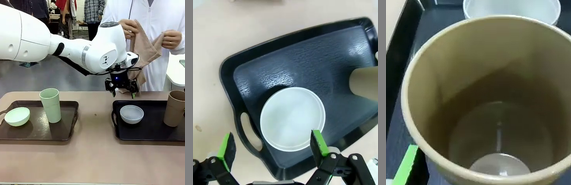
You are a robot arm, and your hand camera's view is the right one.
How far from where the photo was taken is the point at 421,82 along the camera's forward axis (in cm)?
12.5

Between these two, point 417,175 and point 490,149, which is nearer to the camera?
point 417,175

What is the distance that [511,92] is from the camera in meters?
0.168

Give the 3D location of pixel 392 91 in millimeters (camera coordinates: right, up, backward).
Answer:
(-96, 0, -312)

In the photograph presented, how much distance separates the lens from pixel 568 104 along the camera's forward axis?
139 millimetres

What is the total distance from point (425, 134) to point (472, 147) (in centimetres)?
6.6

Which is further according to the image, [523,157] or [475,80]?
[523,157]

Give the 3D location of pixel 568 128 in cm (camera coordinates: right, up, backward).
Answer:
(4.5, -1.9, -14.1)

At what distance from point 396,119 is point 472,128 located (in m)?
0.144

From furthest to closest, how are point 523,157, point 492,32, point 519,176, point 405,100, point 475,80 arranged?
point 523,157, point 475,80, point 492,32, point 405,100, point 519,176

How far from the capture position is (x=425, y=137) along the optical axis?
121 millimetres

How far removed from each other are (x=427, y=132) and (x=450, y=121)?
35 millimetres

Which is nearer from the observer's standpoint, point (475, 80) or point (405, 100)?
point (405, 100)

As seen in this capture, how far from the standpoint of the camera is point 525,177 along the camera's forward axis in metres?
0.089

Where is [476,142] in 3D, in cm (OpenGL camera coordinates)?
(-0.2, -3.3, -18.6)

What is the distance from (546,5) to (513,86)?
7.98 inches

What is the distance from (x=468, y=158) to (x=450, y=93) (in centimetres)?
5.5

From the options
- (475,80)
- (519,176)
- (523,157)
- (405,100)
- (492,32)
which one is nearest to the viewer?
(519,176)

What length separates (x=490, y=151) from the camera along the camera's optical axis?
19.5 centimetres

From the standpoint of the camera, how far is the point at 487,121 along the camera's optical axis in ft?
0.598

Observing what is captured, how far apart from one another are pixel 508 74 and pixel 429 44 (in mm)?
52

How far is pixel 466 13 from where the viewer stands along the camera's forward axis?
31.2 centimetres

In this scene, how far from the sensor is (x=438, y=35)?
12.6 centimetres
